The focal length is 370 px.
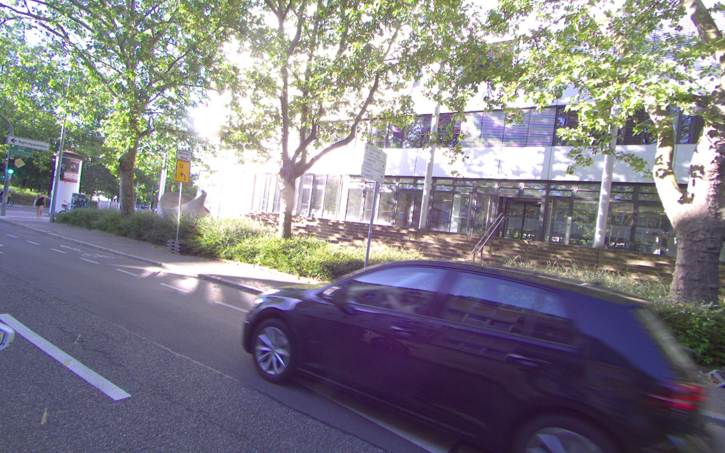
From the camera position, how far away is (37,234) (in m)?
15.2

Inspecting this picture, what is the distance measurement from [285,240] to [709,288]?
10045 millimetres

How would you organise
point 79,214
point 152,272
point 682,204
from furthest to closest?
point 79,214 > point 152,272 > point 682,204

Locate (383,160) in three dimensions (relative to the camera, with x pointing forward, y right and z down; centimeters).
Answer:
(927, 47, -182)

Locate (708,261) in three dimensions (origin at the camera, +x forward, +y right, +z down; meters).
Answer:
(6.53, 6.03, 0.43)

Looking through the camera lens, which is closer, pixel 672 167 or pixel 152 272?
pixel 672 167

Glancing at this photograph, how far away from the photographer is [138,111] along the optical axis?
16977 millimetres

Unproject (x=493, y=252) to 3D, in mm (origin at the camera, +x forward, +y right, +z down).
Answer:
(15073, 5248, 621)

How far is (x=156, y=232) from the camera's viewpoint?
14.3 meters

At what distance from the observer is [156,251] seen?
1326cm

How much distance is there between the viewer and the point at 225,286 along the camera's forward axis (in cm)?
913

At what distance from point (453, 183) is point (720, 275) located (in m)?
20.6

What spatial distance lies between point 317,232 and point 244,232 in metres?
7.02

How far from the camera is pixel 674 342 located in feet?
7.30

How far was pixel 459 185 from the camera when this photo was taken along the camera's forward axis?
22.0 meters

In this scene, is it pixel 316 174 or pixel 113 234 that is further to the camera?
pixel 316 174

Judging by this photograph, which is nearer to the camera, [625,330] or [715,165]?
[625,330]

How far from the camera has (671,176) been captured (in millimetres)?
7469

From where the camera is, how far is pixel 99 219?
17668 mm

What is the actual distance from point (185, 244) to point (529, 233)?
60272mm

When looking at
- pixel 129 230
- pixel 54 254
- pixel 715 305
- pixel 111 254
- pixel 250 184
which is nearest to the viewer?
pixel 715 305

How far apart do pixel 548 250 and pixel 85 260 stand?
15506mm

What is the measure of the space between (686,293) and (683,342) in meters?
5.95
